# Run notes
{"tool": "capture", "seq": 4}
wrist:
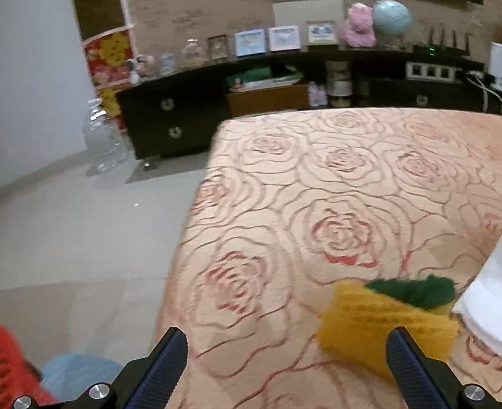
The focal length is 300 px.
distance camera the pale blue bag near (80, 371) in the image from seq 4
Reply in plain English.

Roughly 11.7 in.

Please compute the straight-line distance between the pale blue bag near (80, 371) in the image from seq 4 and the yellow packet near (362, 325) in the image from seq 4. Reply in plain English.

14.0 in

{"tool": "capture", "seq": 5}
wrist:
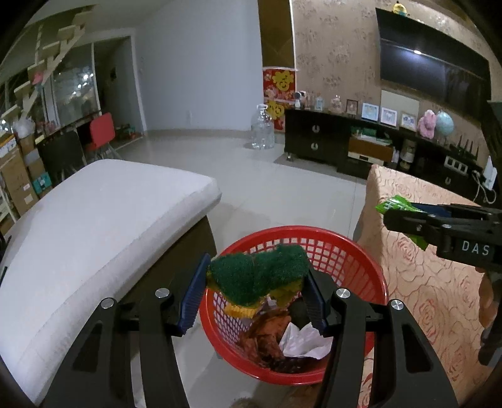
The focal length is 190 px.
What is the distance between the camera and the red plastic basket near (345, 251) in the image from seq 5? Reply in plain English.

Roughly 9.4 in from the viewpoint.

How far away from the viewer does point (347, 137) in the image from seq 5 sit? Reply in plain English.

48.0 in.

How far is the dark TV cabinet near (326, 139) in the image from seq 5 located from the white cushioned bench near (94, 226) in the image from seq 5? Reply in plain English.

It comes to 56.7 in.

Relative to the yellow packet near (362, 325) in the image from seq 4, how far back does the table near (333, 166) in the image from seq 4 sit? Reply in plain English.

Roughly 8.3 in farther from the camera.

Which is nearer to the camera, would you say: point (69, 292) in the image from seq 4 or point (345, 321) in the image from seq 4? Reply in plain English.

Going with point (345, 321) in the image from seq 4.

